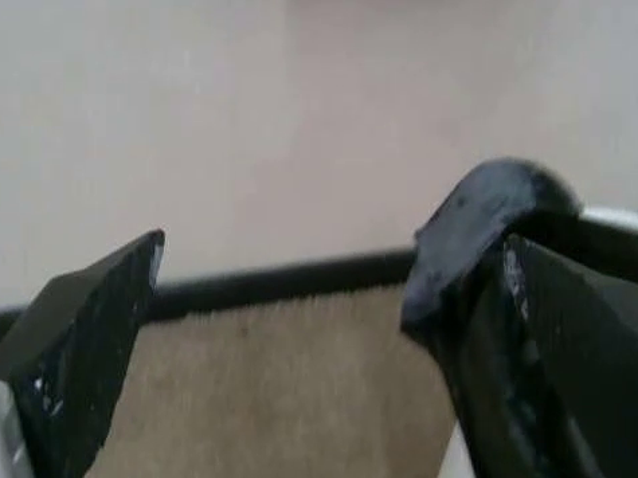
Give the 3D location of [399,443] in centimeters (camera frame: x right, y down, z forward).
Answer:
(9.9, 18.9, 53.6)

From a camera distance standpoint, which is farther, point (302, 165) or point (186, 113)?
point (302, 165)

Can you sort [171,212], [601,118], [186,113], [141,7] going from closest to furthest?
[141,7]
[186,113]
[171,212]
[601,118]

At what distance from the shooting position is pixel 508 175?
32.2 cm

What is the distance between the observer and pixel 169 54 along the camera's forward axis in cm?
41.4

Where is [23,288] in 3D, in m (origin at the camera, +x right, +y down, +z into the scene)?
(-0.366, 0.046, 0.516)

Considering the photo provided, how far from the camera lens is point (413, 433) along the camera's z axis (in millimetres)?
546

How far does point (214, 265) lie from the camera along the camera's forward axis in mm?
576

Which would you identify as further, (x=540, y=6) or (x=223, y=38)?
(x=540, y=6)

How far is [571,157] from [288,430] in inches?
19.05

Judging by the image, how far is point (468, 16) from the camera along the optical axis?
1.552 ft

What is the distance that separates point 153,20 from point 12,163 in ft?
0.63

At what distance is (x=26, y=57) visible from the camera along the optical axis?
382 millimetres

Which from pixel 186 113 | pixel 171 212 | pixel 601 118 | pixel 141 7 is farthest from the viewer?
pixel 601 118

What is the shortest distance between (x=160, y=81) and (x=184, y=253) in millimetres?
184

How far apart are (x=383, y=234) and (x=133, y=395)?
1.226ft

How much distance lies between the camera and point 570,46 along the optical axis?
524 mm

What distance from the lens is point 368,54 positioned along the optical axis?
469 millimetres

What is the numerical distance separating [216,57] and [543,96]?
15.87 inches

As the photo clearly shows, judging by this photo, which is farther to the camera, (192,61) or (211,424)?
(211,424)

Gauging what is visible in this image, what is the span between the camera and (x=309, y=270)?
0.63 metres

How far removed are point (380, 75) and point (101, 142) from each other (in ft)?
1.00

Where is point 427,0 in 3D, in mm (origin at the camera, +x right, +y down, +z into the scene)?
(112, -184, 453)
